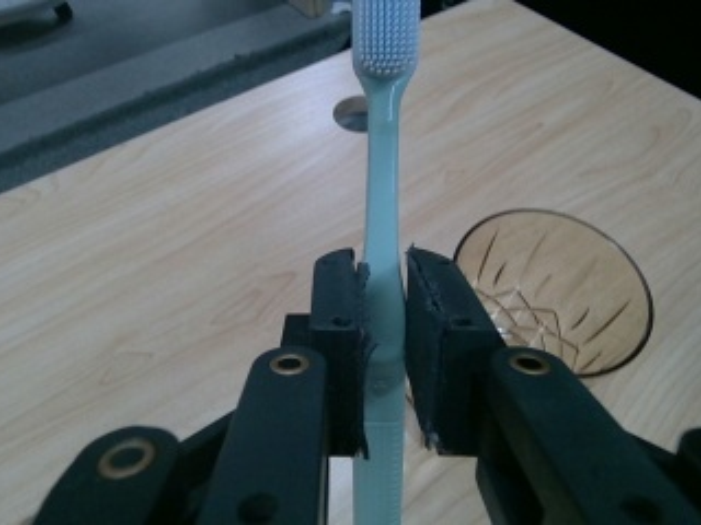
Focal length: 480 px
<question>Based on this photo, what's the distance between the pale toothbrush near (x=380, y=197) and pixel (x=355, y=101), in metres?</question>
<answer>It comes to 0.335 m.</answer>
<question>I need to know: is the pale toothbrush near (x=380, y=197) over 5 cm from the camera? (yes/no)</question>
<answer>Yes.</answer>
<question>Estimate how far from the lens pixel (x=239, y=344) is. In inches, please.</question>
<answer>That's 11.0 in.</answer>
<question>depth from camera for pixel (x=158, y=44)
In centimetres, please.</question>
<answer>158.5 cm from the camera.</answer>
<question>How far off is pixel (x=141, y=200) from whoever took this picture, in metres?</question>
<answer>It's about 0.345 m away.</answer>
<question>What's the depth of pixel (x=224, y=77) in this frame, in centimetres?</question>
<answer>153.2 cm from the camera.</answer>
